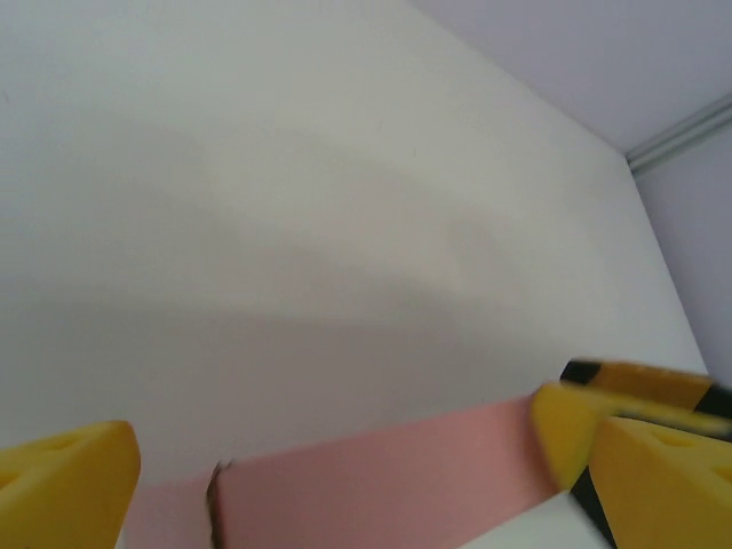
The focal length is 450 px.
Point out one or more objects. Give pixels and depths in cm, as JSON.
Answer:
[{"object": "box", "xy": [379, 476], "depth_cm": 12.1}]

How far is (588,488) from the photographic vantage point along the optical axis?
0.13 meters

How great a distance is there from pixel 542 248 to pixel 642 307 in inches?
8.26

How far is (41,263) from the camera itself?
0.19 m

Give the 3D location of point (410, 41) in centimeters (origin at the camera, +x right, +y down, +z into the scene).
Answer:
(5.2, -25.0, 47.9)

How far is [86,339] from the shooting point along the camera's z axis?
0.632 feet

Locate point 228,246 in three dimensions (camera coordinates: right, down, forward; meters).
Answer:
(-0.075, -0.016, 0.252)

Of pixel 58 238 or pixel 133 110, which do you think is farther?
pixel 133 110

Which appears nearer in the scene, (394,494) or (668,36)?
(394,494)

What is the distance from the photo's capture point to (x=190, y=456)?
19.9 cm

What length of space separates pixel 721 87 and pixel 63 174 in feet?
2.75

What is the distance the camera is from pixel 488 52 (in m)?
0.58

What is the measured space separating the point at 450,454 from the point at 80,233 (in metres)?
0.19

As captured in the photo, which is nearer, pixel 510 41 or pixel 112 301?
pixel 112 301

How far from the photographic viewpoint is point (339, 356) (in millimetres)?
267

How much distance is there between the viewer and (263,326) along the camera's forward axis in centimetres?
24.6

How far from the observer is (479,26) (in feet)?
1.81

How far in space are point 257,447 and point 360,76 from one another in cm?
32.1
